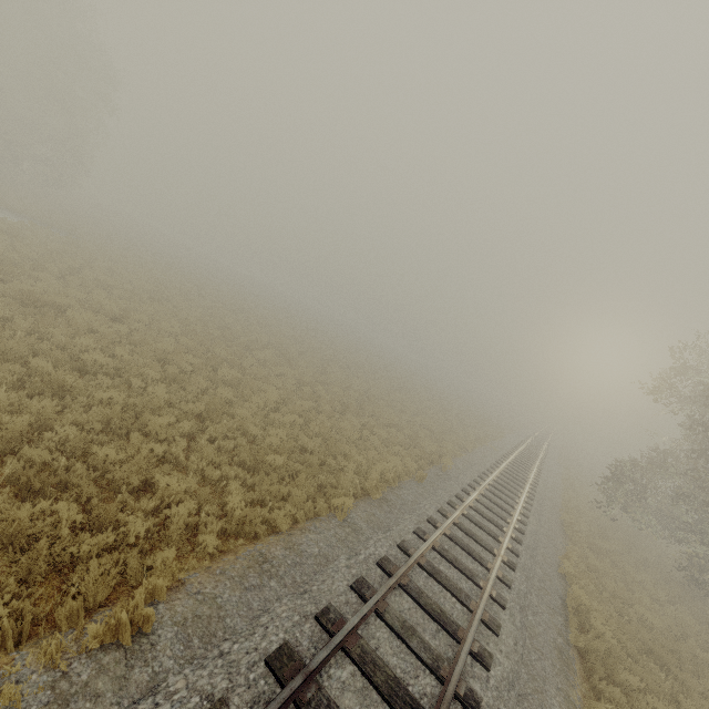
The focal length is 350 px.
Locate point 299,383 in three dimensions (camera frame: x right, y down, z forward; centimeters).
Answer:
(-280, 150, 1809)

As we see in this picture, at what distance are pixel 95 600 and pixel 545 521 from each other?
55.2ft

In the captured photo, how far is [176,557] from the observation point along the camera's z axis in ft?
19.7

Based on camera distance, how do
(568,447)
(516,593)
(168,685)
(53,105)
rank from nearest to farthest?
(168,685)
(516,593)
(53,105)
(568,447)

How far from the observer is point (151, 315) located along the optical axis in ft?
54.4

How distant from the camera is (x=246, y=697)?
4039 millimetres

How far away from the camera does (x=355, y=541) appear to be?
7.90 meters

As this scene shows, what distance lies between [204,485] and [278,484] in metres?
1.83

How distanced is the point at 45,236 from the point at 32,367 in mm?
18715

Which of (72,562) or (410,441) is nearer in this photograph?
(72,562)

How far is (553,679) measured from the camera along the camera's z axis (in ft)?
22.8

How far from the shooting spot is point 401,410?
2273 cm

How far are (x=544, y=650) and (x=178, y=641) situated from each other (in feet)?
24.6

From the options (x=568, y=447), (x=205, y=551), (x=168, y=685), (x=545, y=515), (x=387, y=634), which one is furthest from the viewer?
(x=568, y=447)

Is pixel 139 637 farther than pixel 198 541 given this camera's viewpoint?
No

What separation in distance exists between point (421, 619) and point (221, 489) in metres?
4.97

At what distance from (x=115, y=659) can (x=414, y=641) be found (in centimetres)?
432

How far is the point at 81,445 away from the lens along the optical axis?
680 centimetres

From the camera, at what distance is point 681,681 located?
9.34 m

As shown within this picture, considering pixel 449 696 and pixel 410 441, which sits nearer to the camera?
pixel 449 696

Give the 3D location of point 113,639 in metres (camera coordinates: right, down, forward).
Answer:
(-2.78, 3.29, 4.09)

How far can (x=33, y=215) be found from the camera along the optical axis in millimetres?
25672

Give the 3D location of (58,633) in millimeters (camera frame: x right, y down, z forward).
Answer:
(-3176, 2986, 3799)
